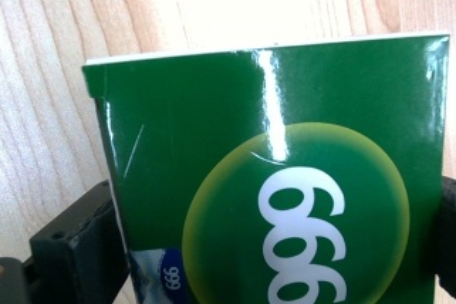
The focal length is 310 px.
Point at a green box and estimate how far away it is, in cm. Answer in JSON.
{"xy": [273, 142], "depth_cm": 5.7}
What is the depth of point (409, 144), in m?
0.06
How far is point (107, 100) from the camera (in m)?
0.05
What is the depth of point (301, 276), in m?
0.07
